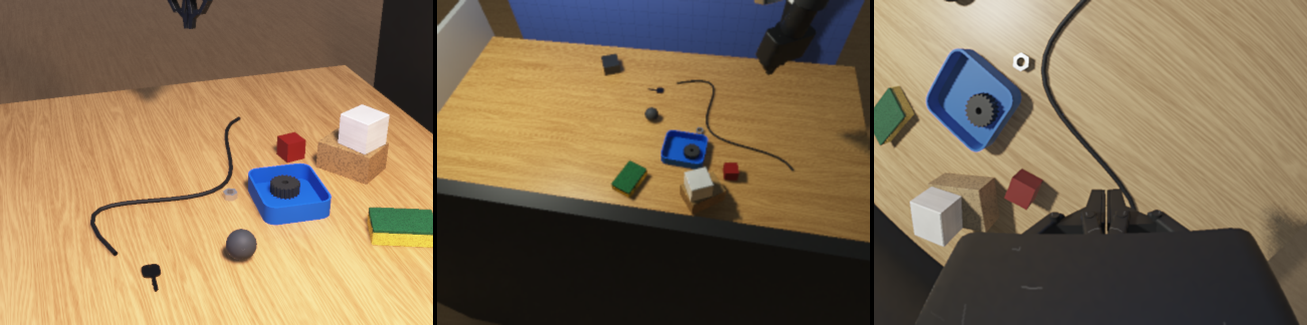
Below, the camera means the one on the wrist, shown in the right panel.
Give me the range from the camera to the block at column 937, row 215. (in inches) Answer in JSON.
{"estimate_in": 12.8}
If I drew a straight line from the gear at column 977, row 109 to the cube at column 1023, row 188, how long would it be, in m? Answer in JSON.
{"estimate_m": 0.119}
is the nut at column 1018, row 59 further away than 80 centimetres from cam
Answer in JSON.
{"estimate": false}
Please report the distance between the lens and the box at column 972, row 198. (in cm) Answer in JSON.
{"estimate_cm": 37.0}
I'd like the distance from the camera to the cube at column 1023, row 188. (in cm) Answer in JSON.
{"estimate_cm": 36.7}
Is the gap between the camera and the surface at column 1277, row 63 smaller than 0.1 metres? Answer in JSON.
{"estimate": false}
